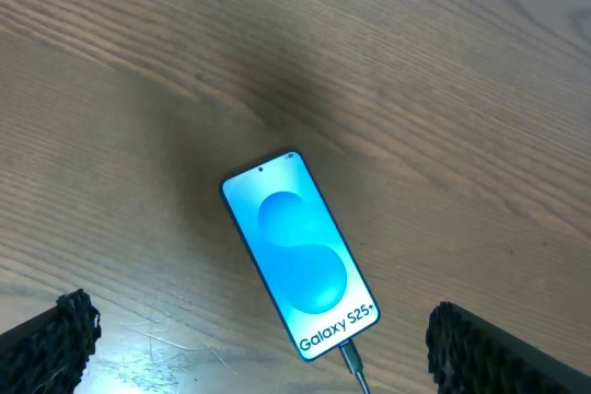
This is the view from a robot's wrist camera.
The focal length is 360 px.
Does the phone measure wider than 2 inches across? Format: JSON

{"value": true}

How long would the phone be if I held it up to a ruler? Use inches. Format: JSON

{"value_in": 6.2}

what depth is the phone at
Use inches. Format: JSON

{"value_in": 11.1}

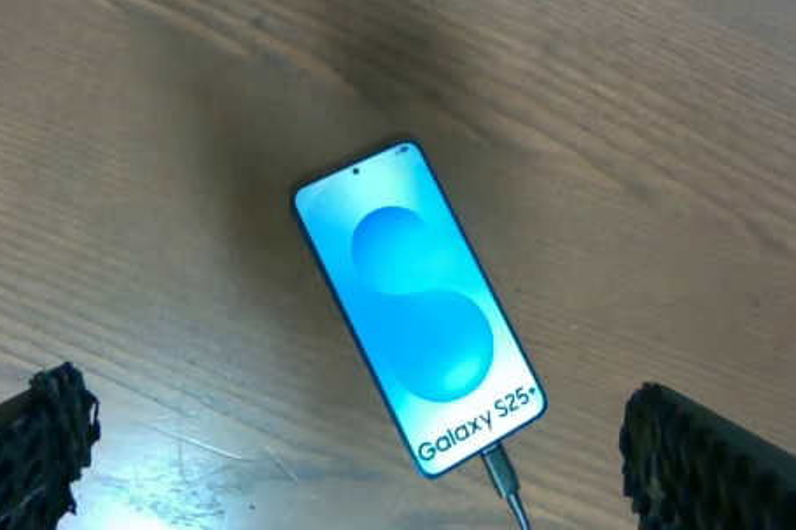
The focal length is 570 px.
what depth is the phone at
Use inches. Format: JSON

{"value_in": 11.0}

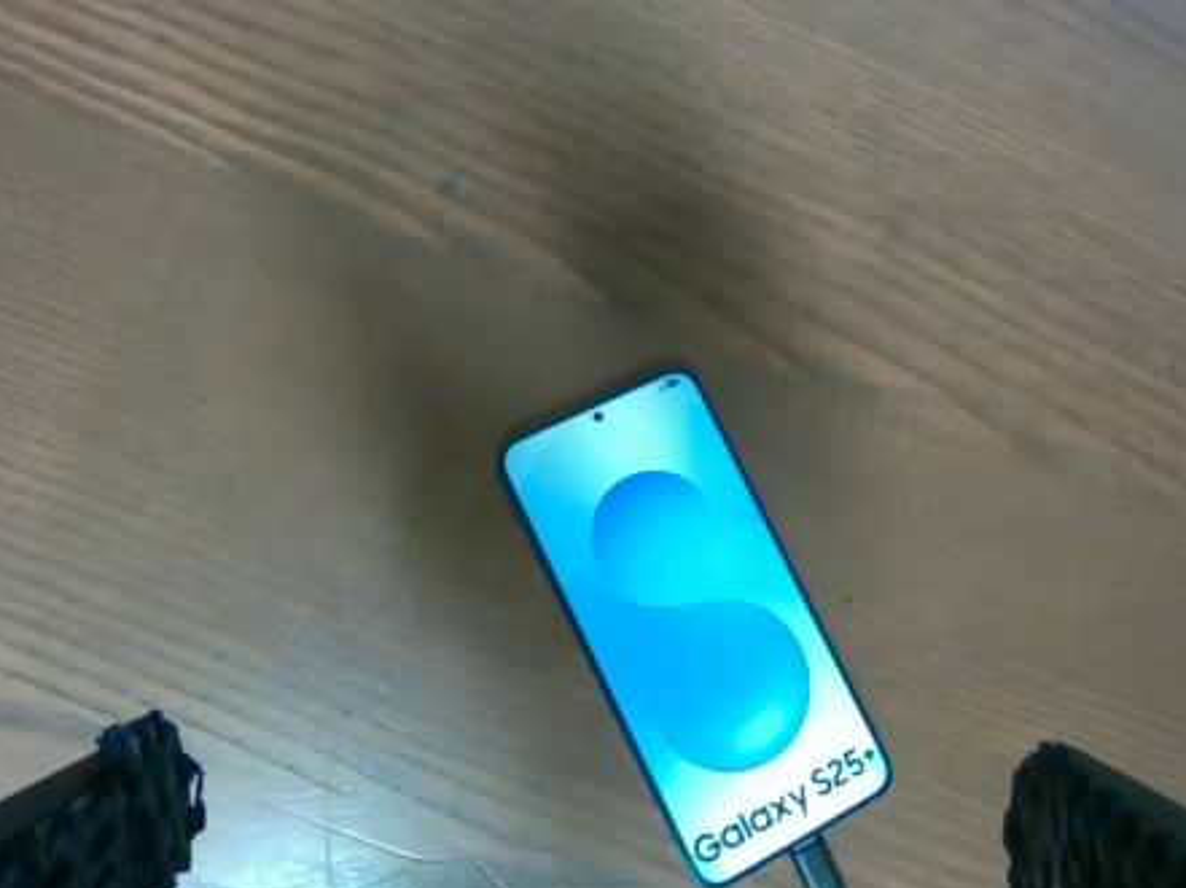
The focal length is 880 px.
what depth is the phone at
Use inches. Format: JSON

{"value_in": 11.0}

